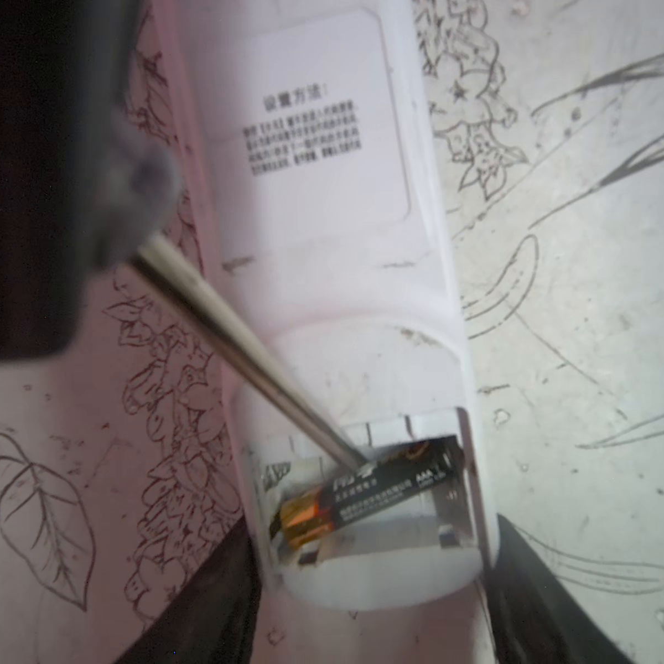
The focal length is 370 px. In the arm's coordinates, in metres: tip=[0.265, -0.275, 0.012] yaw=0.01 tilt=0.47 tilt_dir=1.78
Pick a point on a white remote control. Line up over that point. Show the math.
White remote control: pixel (340, 172)
Going straight down, the gripper lands at: (371, 529)
Offset right in the picture ≈ -0.004 m
Offset up in the picture ≈ 0.080 m
Picture right, in the arm's axes = (cos(yaw), sin(yaw)) = (cos(0.01), sin(0.01)) = (1.000, 0.010)
Picture up, in the arm's axes = (-sin(yaw), cos(yaw)) = (-0.010, 1.000)
Move = offset right × picture right + offset up × picture up = -0.004 × (1.000, 0.010) + 0.080 × (-0.010, 1.000) = (-0.005, 0.080) m
Target = tip + move = (0.265, -0.275) + (-0.005, 0.080) = (0.260, -0.195) m
Length of the move = √((-0.005)² + 0.080²) = 0.080 m
Lined up before the move (within 0.02 m)? 0.080 ≥ 0.02, so no
